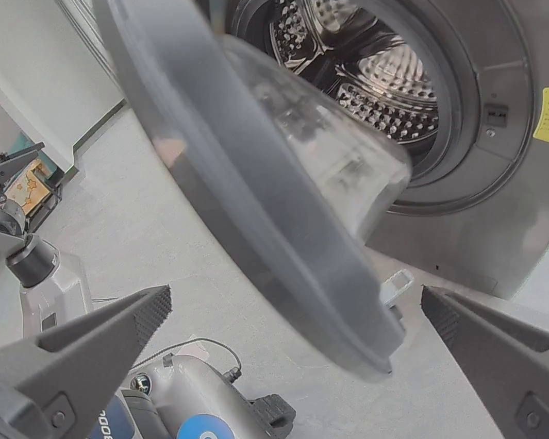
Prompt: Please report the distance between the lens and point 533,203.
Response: Somewhere near 22.2 cm.

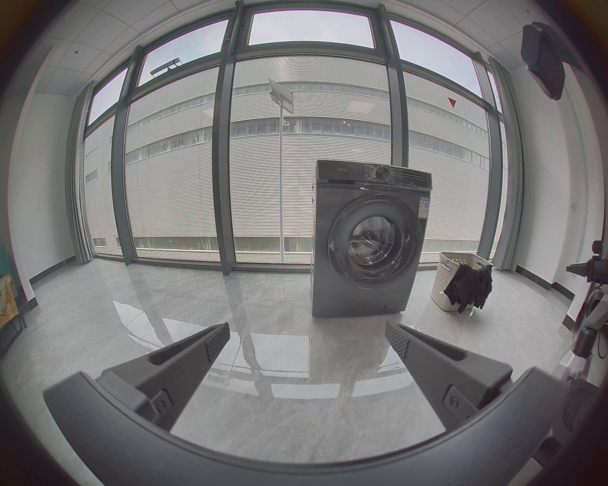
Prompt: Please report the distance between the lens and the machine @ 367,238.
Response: Somewhere near 80.1 cm.

